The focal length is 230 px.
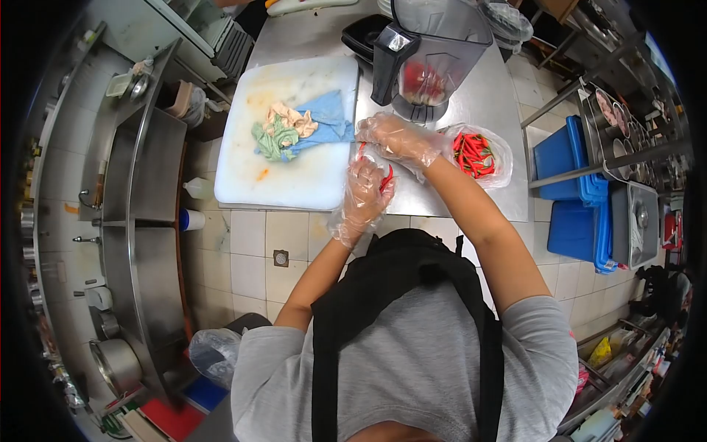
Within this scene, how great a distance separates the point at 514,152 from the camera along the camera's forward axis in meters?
0.44

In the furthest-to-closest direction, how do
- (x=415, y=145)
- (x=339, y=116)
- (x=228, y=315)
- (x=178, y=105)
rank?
(x=228, y=315) → (x=178, y=105) → (x=339, y=116) → (x=415, y=145)

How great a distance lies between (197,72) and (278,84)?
3.886ft

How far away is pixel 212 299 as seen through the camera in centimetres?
148.8

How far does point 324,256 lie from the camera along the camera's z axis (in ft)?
1.38

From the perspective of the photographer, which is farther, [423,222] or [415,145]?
[423,222]

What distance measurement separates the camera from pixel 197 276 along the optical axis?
1534mm

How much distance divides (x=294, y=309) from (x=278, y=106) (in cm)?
43.4

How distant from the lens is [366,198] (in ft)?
1.37

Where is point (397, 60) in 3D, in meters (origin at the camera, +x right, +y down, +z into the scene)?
(0.052, -0.208, 0.234)

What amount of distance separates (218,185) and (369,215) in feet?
1.30

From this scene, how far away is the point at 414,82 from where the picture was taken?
0.40 m

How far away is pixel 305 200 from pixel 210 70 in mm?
1476

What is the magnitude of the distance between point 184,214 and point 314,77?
140.3 cm

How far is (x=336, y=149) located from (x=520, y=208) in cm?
45.9

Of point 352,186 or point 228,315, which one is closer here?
point 352,186

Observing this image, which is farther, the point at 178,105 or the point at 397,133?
the point at 178,105

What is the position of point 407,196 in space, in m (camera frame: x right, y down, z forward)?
(0.107, -0.053, 0.477)

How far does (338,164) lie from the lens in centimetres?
46.6

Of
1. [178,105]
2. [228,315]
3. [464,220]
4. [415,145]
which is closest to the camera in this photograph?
[464,220]

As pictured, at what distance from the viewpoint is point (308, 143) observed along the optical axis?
45.4 centimetres

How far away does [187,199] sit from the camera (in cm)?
128.4

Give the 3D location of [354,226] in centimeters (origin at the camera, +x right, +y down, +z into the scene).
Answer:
(-0.6, 1.0, 43.4)
